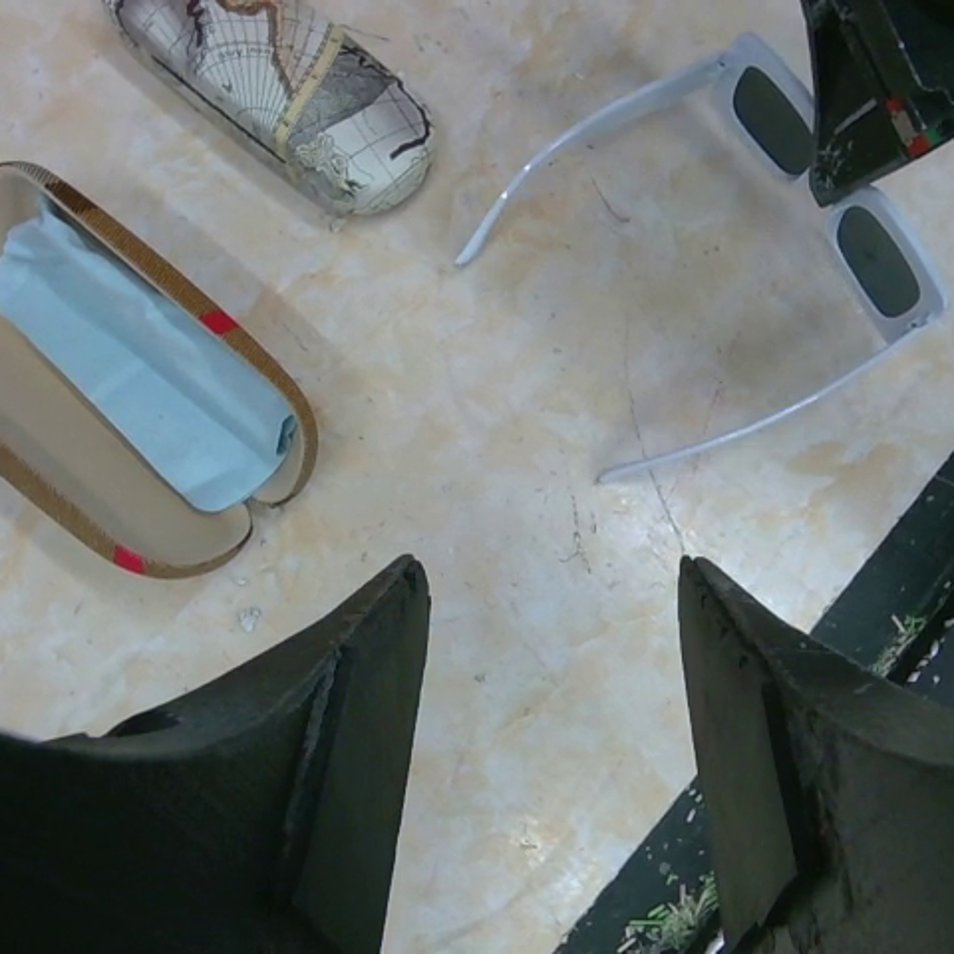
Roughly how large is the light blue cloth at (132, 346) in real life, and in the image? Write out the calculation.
Actual span ≈ 13.1 cm
Opposite edges: (14, 228), (266, 480)
Apparent span = √((266 − 14)² + (480 − 228)²) = 356 px
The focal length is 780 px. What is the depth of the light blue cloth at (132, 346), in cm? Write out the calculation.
Depth = focal length × actual span ÷ apparent span = 780 × 13.1 ÷ 356 = 28.7 cm
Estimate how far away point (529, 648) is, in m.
0.300
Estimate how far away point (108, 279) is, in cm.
26.9
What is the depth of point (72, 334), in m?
0.296
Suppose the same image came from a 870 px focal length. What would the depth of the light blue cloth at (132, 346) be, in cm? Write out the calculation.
Depth = focal length × actual span ÷ apparent span = 870 × 13.1 ÷ 356 = 32.0 cm
